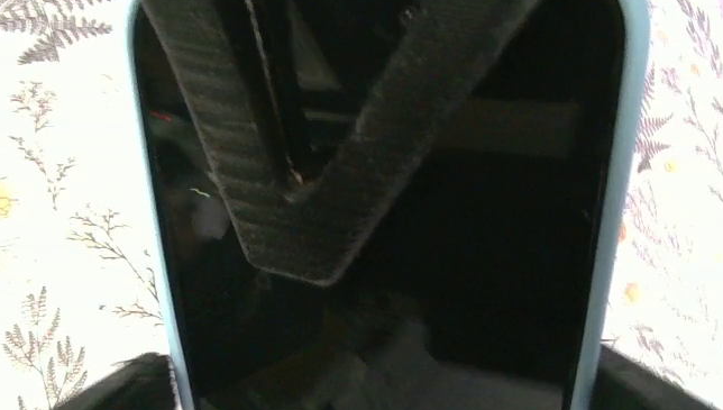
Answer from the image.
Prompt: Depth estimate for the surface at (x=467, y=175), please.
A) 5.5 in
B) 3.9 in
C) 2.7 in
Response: C)

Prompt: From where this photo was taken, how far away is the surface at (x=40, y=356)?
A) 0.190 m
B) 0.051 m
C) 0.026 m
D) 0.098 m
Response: A)

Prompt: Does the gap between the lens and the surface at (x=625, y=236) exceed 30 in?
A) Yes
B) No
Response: B)

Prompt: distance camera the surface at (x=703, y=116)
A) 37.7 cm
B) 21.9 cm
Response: A)

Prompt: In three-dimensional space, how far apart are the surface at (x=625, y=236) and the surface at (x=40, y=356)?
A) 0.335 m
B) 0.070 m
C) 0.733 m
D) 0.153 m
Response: A)

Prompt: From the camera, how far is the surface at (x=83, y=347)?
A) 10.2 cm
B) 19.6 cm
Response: B)

